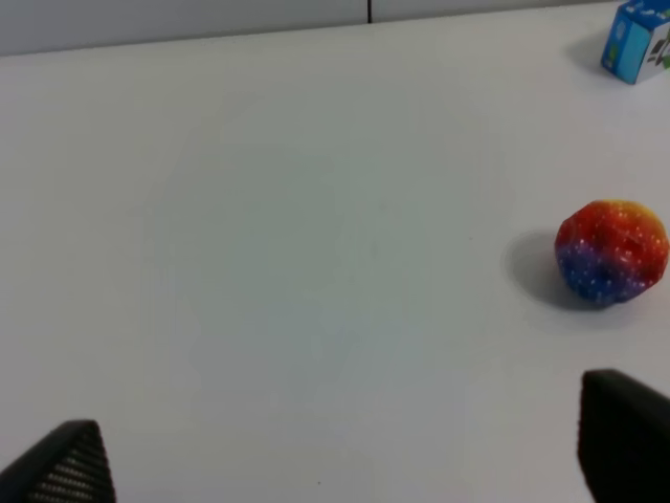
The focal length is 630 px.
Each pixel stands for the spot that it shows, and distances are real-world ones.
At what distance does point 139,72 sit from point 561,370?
496 millimetres

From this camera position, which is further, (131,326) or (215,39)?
(215,39)

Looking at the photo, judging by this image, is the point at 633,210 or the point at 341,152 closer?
the point at 633,210

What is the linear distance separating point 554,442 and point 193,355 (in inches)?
9.38

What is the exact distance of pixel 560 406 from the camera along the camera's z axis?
15.72 inches

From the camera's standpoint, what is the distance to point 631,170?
0.528 m

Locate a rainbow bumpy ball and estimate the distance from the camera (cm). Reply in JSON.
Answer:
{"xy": [611, 252], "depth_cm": 41.4}

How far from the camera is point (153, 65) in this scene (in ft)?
2.190

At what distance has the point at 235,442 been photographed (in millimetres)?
396

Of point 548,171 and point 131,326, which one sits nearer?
point 131,326

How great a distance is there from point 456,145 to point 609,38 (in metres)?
0.188

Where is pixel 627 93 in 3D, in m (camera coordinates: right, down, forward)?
(0.271, -0.141, 0.592)

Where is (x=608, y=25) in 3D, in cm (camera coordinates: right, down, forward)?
(28.4, -22.8, 66.3)

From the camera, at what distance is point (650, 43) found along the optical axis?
569mm

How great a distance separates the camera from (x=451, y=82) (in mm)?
618

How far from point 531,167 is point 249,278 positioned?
25.3cm

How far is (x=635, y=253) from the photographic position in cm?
41.3

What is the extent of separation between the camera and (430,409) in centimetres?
40.2
